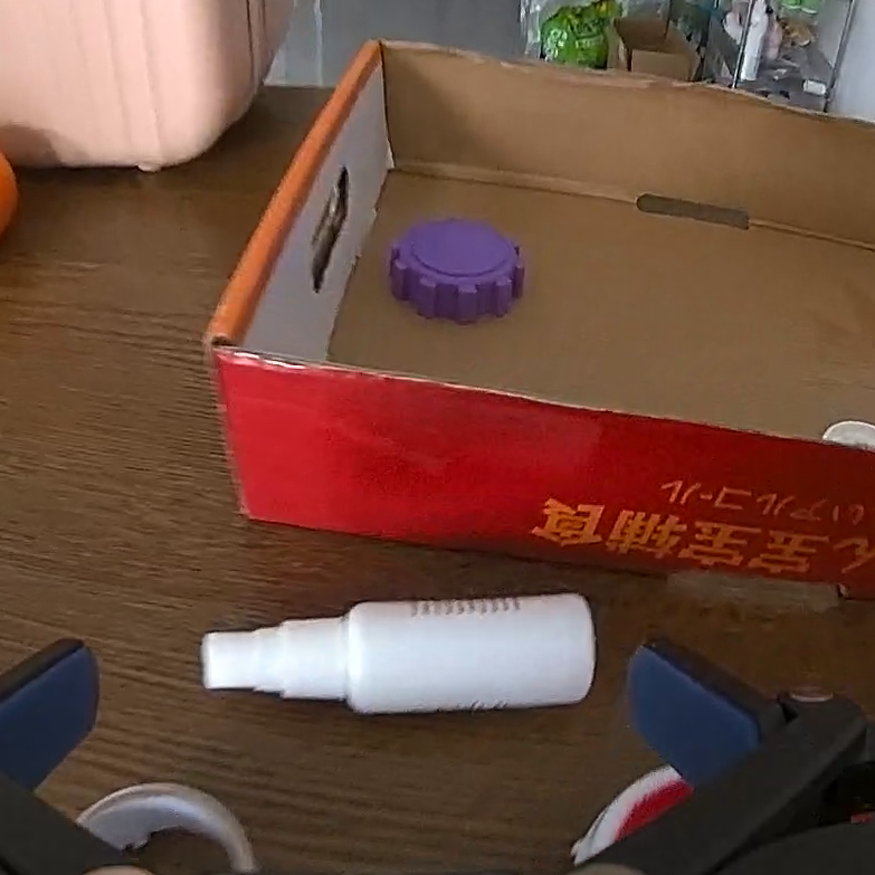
> Across, is the purple cap bigger than 0.07 meters?
No
> For this image, determine the depth of the purple cap. Reply in plain English.
Somewhere near 0.313 meters.
> For the log: distance between the red cardboard box at column 747, row 273 and the purple cap at column 448, row 268? Reply in plain English.
About 0.146 meters, straight-line.
